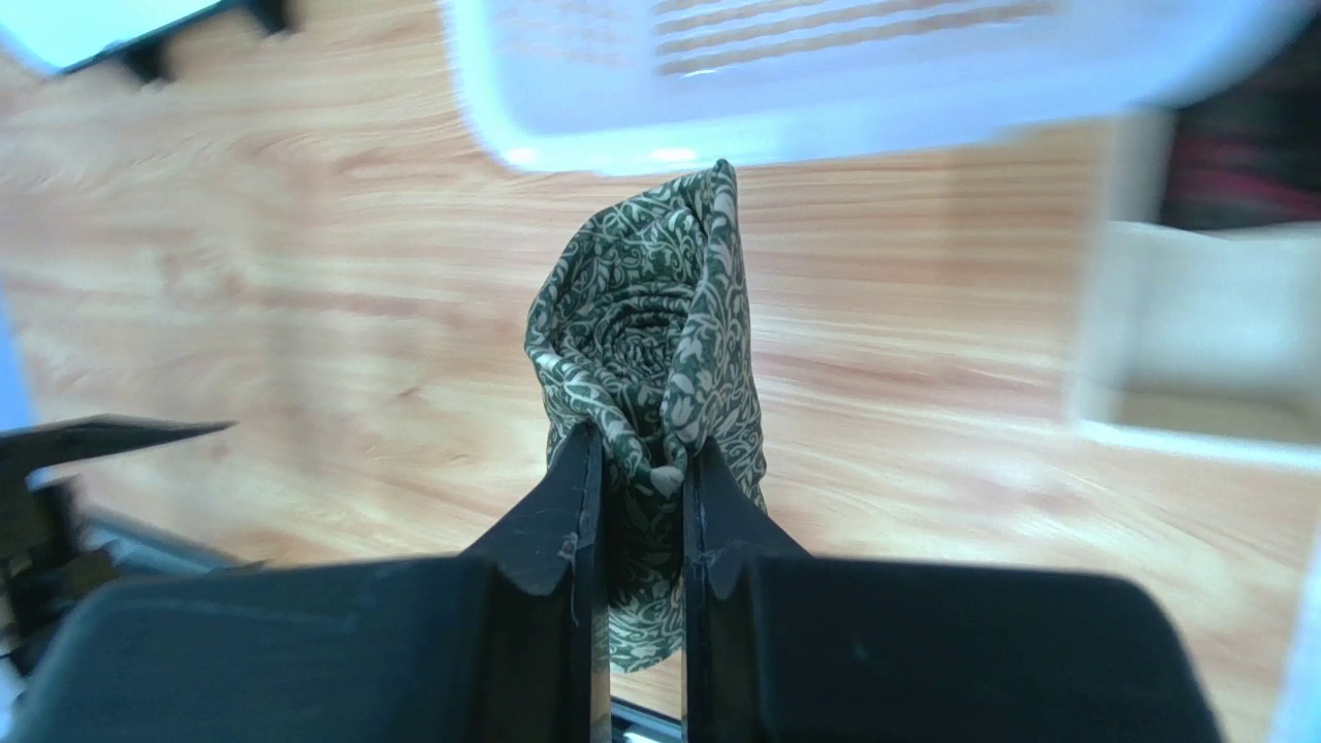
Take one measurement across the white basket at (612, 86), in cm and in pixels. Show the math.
True size ≈ 36.5 cm
Opposite edges: (458, 87), (1216, 87)
Size in pixels = 1216 - 458 = 758 px
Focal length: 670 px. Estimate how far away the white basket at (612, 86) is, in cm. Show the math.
Distance from the camera = focal length * true size / size in pixels = 670 * 36.5 / 758 = 32.3 cm
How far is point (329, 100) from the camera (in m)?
0.448
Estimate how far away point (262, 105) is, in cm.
47.8
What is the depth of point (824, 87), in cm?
30.9
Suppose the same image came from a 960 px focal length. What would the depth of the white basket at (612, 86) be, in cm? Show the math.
Distance from the camera = focal length * true size / size in pixels = 960 * 36.5 / 758 = 46.2 cm
